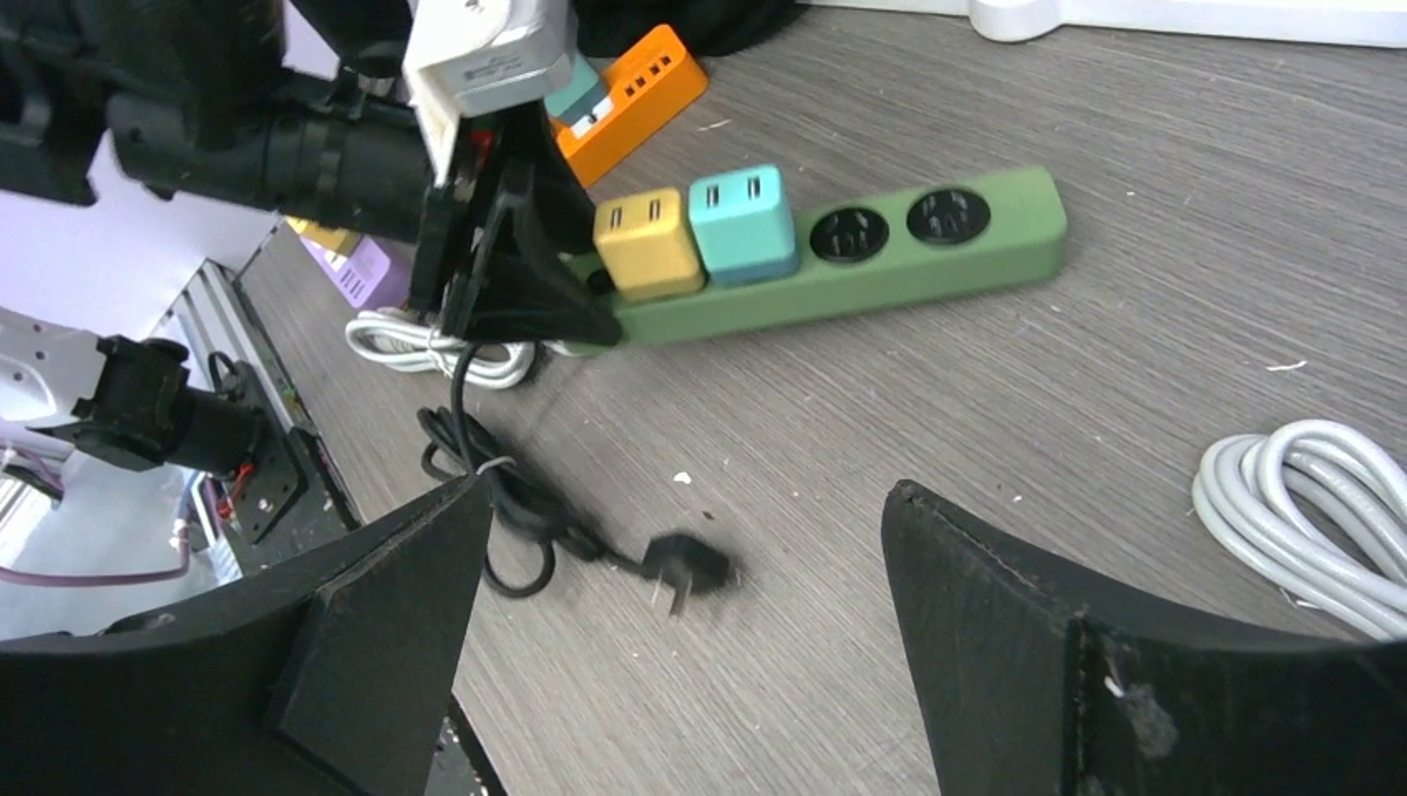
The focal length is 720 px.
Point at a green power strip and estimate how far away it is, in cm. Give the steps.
Location: (989, 219)
Edges: (824, 209), (844, 314)
Size in the image = sqrt((844 - 824)**2 + (314 - 209)**2) = 107 px
True size ~ 5.0 cm
Distance from the camera = focal length * true size / size in the image = 720 * 5.0 / 107 = 33.6 cm
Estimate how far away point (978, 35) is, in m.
0.397
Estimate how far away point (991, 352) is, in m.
0.336
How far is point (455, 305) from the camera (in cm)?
30.6
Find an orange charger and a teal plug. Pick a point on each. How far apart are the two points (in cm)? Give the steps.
Orange charger: at (657, 82), depth ~ 47.5 cm
Teal plug: at (740, 211), depth ~ 29.4 cm
Offset across the image ~ 14.2 cm
Depth offset = 47.5 - 29.4 = 18.1 cm
Straight-line distance = sqrt(offset across the image**2 + depth offset**2) = sqrt(14.2**2 + 18.1**2) = 23.0 cm
